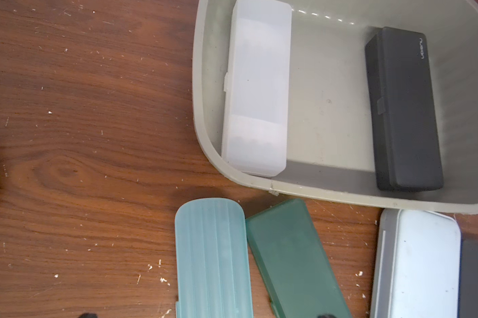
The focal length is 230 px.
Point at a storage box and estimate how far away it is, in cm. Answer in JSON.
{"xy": [345, 3], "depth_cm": 30.2}
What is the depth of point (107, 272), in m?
0.23
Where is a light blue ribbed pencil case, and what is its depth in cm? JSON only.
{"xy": [214, 313], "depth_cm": 22.7}
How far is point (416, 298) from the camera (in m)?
0.25
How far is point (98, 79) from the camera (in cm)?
25.9
